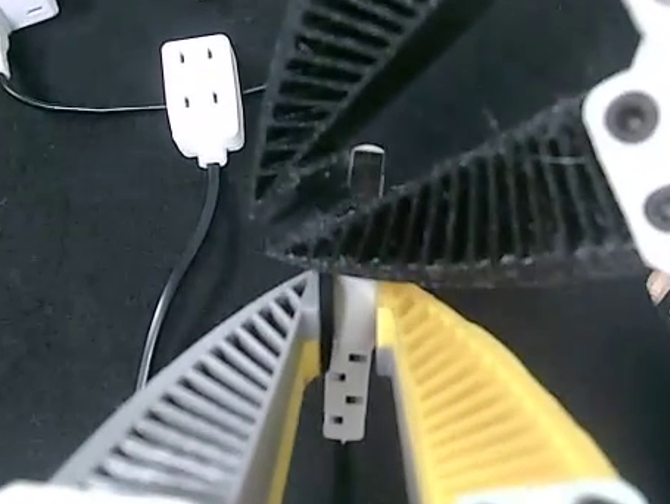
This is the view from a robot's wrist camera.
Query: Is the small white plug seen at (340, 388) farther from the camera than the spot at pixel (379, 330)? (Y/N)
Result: Y
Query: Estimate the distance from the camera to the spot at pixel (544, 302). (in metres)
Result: 0.29 m
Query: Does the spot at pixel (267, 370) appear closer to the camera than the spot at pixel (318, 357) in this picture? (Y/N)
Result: Y
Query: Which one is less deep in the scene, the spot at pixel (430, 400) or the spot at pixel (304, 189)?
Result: the spot at pixel (430, 400)
